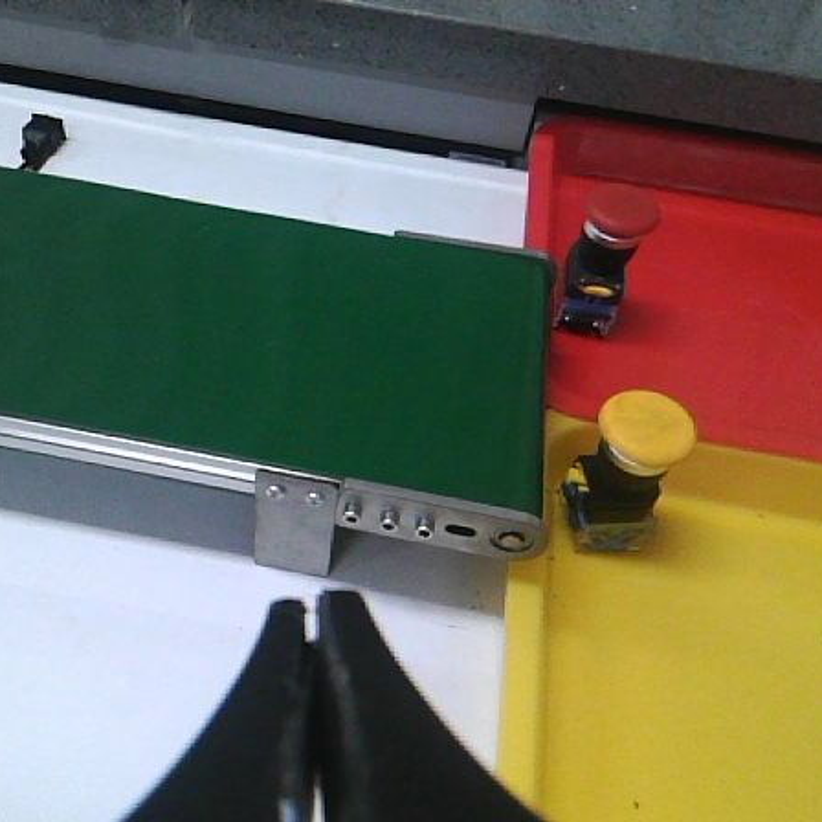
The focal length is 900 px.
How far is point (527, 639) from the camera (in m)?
0.355
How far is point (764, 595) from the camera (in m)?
0.401
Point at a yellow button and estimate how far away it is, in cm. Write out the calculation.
Pixel: (644, 435)
Edges: (630, 392), (667, 467)
Span in the image = sqrt((667 - 630)^2 + (467 - 392)^2) = 84 px
True span ≈ 3.5 cm
Depth = focal length * true span / span in the image = 900 * 3.5 / 84 = 37.5 cm
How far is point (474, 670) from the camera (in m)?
0.373
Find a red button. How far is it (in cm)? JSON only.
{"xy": [619, 221], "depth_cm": 44.4}
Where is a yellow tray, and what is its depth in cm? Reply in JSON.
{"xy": [720, 718], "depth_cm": 36.4}
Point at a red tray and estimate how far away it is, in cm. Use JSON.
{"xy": [775, 331], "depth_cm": 50.8}
